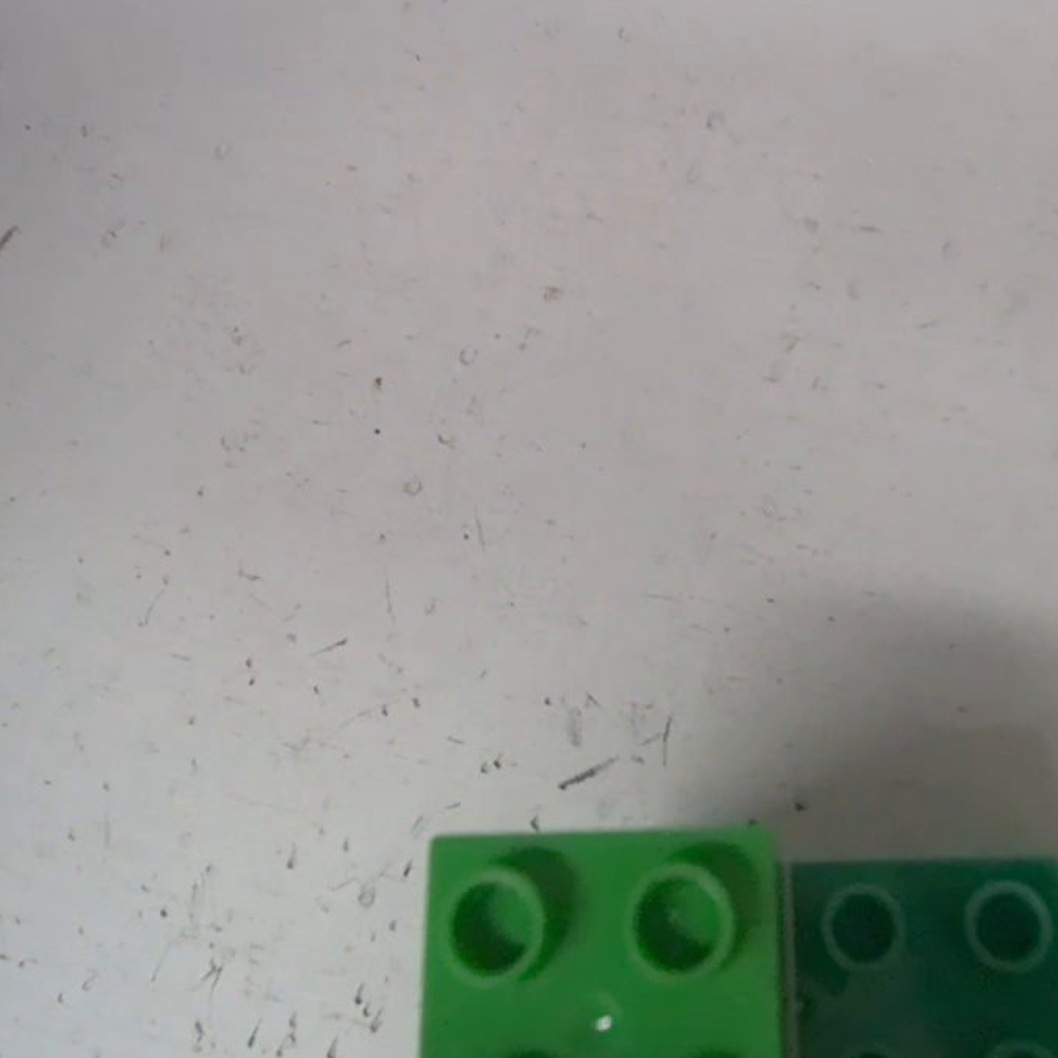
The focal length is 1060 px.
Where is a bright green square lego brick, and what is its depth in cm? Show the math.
Position in the image: (605, 952)
Opposite edges: (422, 1029), (786, 1039)
Size in pixels = √((786 − 422)² + (1039 − 1029)²) = 364 px
Physical size ≈ 3.1 cm
Depth = focal length × physical size / size in pixels = 1060 × 3.1 / 364 = 9.0 cm
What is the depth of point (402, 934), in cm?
19.2
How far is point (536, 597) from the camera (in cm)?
20.5
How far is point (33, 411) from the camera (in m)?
0.235
